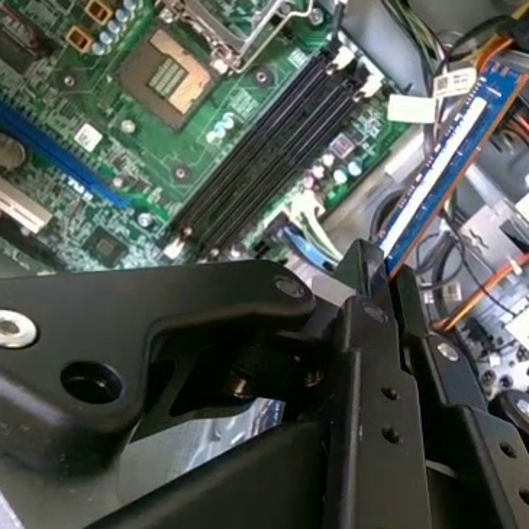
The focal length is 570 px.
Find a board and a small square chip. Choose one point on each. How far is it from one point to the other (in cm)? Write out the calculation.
Board: at (71, 92), depth ≈ 31.9 cm
Small square chip: at (105, 247), depth ≈ 36.2 cm
Difference in the image plane ≈ 8.3 cm
Depth difference = 36.2 − 31.9 = 4.3 cm
Distance = √(difference in the image plane² + depth difference²) = √(8.3² + 4.3²) = 9.3 cm
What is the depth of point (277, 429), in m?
0.09
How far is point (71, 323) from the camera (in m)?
0.08
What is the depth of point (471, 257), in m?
0.36
